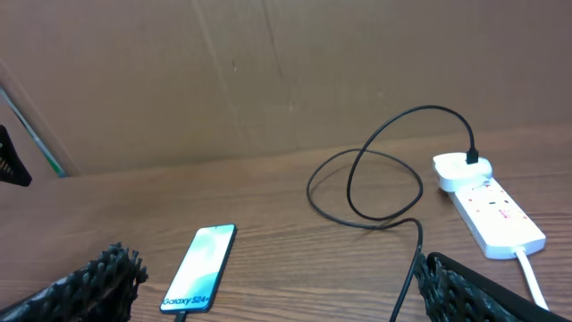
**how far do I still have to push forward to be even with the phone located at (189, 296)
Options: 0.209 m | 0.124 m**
0.209 m

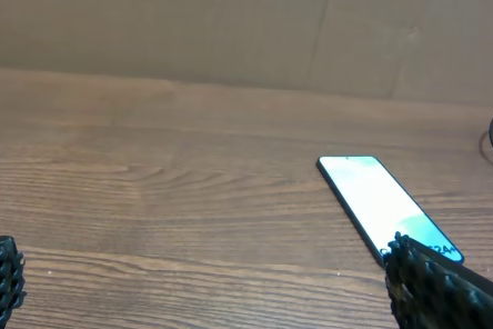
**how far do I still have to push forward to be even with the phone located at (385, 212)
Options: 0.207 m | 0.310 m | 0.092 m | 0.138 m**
0.207 m

